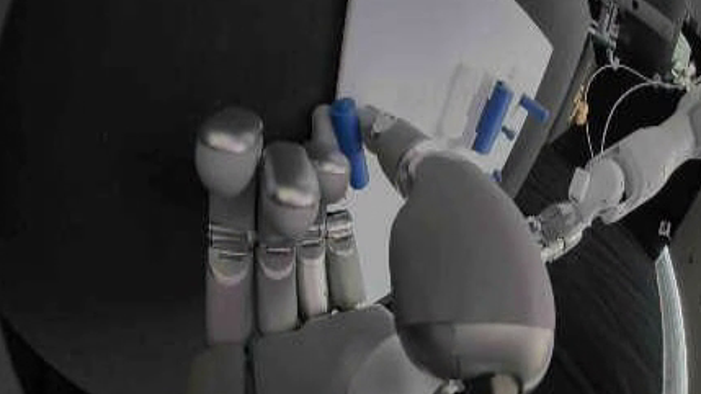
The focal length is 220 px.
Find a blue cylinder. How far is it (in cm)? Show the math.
Pixel: (345, 120)
Edges: (340, 98), (360, 188)
Size in pixels = sqrt((360 - 340)**2 + (188 - 98)**2) = 92 px
Real size ~ 5.4 cm
Depth = focal length * real size / size in pixels = 220 * 5.4 / 92 = 12.9 cm
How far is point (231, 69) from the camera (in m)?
0.089
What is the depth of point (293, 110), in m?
0.119
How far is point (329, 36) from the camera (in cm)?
10.6
